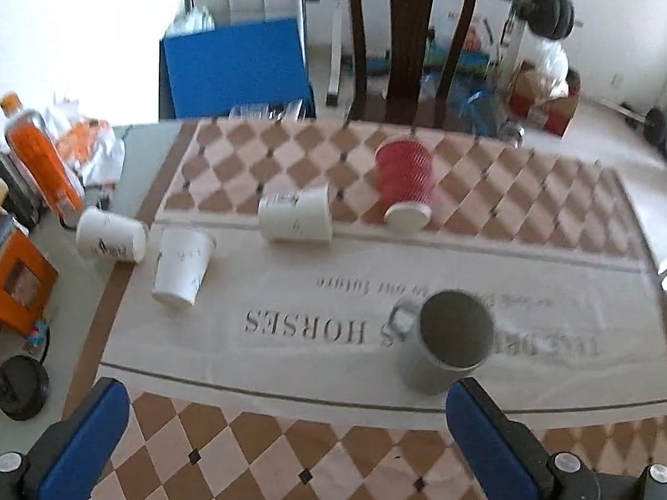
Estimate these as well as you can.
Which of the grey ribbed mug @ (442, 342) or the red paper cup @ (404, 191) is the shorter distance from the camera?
The grey ribbed mug is closest.
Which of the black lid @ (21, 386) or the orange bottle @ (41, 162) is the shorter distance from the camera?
The black lid is closest.
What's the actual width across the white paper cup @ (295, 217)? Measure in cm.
About 6.5 cm across.
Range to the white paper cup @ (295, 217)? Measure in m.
0.481 m from the camera.
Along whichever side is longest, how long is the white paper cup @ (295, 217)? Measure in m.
It's about 0.092 m long.
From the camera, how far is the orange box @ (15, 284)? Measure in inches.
The depth is 17.1 in.
